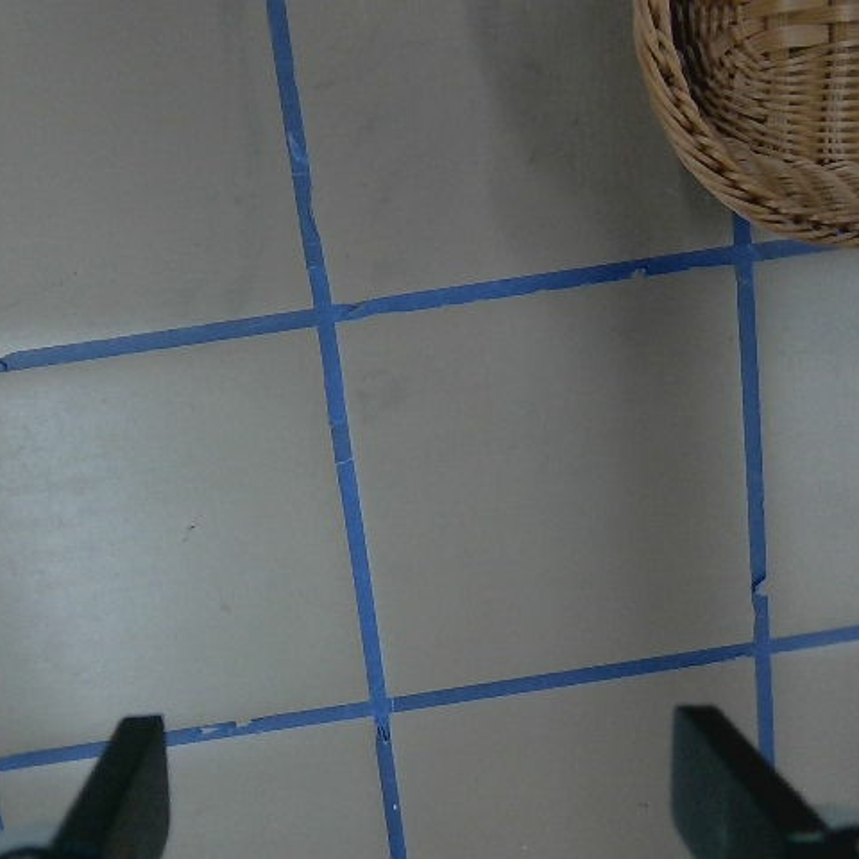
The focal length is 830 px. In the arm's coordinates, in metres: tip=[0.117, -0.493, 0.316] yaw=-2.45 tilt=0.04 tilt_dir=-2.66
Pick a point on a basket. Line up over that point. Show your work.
Basket: at (784, 99)
Spot straight below the gripper: (356, 465)
Offset right in the picture ≈ 0.228 m
Offset up in the picture ≈ 0.193 m
Picture right, in the arm's axes = (cos(yaw), sin(yaw)) = (cos(-2.45), sin(-2.45)) = (-0.770, -0.638)
Picture up, in the arm's axes = (-sin(yaw), cos(yaw)) = (0.638, -0.770)
Move = offset right · picture right + offset up · picture up = 0.228 · (-0.770, -0.638) + 0.193 · (0.638, -0.770) = (-0.052, -0.294) m
New position = tip + move = (0.117, -0.493) + (-0.052, -0.294) = (0.065, -0.787) m
Distance to move = √((-0.052)² + (-0.294)²) = 0.299 m
Lined up before the move (within 0.02 m)? 0.299 ≥ 0.02, so no
